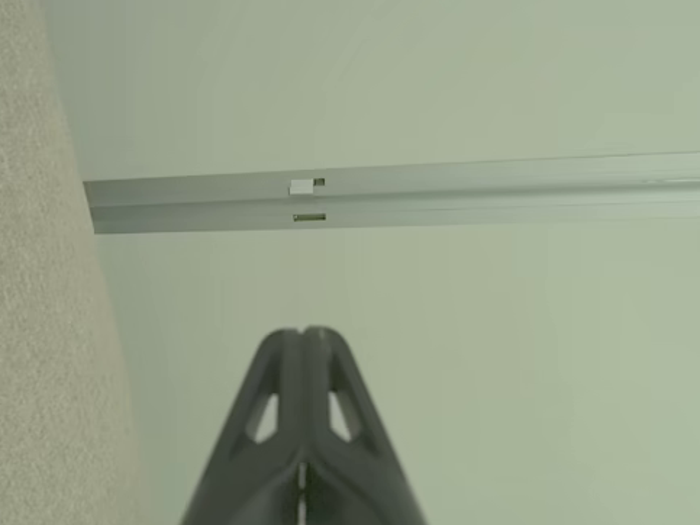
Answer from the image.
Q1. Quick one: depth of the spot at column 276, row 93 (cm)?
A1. 66.0 centimeters.

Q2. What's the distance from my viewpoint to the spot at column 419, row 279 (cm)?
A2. 75.6 centimeters.

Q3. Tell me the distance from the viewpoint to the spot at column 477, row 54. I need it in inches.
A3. 25.1 inches.

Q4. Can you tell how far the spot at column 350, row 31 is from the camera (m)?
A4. 0.630 meters.

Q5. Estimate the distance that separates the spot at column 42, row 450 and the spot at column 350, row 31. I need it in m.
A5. 0.455 meters.

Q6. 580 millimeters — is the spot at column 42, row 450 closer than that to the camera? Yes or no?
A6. Yes.

